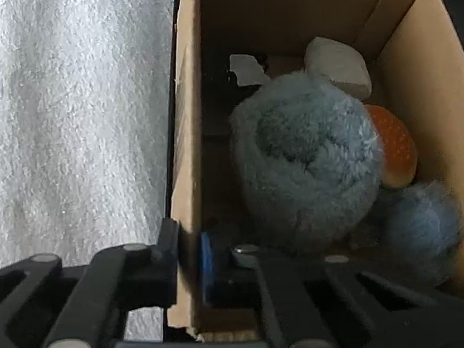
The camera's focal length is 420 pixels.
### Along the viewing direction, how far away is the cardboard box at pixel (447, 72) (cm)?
around 19.7cm

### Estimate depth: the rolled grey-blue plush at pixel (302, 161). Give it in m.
around 0.189m

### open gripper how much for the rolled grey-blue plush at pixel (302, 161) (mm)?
around 69mm

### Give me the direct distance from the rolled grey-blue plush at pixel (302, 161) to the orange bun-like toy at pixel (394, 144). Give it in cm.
around 7.1cm

